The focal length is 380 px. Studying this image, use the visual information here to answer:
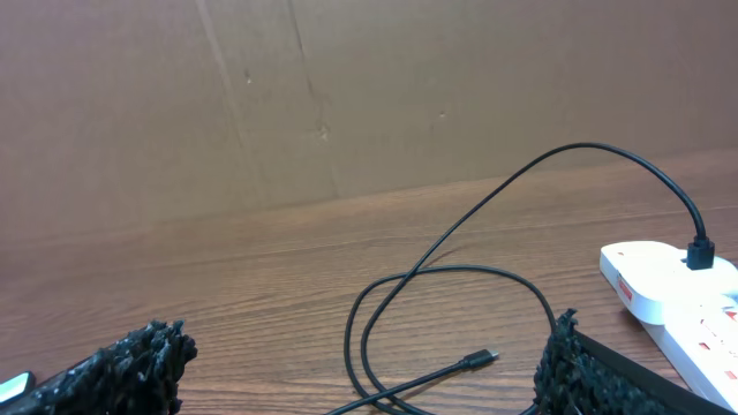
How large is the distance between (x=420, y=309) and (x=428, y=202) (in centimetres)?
23.4

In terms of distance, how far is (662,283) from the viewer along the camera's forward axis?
266 mm

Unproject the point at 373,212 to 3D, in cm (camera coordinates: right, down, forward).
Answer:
(1.1, 1.1, 57.8)

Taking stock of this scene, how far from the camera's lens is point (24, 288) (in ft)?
1.96

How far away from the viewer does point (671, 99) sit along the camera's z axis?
51.8cm

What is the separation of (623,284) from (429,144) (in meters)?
0.36

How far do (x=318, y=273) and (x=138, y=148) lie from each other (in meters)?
0.46

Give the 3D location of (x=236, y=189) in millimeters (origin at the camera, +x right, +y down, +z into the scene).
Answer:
(-235, -30, 683)

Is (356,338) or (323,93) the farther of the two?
(323,93)

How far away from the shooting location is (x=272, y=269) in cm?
49.2

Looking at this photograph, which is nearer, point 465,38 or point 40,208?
point 465,38

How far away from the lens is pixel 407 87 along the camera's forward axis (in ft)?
1.85

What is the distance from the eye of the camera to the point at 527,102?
549 mm

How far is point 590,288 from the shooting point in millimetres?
344

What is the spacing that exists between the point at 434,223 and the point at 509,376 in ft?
0.83

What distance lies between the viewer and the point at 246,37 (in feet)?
1.87

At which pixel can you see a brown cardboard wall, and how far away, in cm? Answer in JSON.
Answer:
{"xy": [369, 93], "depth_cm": 57.8}
